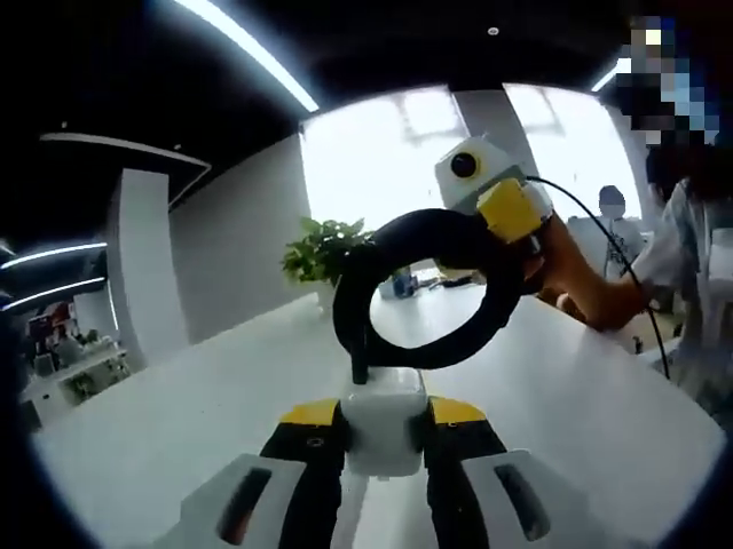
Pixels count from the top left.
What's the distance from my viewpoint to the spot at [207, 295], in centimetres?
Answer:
267.6
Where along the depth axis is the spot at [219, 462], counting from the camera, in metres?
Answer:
0.162
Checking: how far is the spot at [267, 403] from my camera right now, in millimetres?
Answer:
292
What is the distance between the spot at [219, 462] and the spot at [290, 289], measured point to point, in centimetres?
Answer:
244.2
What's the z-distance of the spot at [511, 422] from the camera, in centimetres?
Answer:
16.7
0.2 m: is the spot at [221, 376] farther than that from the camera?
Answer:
yes
